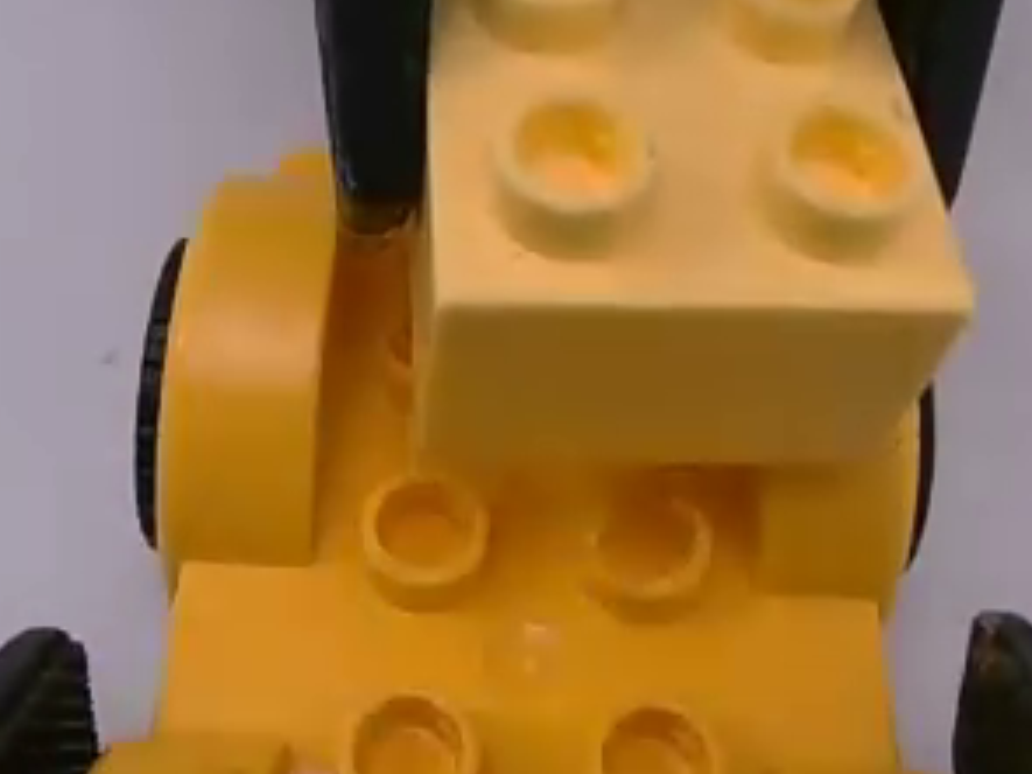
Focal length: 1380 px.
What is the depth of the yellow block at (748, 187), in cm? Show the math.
Real span ≈ 3.1 cm
Edges: (428, 187), (935, 187)
Span in the image = 935 − 428 = 507 px
Depth = focal length × real span ÷ span in the image = 1380 × 3.1 ÷ 507 = 8.4 cm
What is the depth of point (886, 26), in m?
0.098
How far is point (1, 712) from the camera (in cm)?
8.0
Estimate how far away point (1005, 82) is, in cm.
16.8
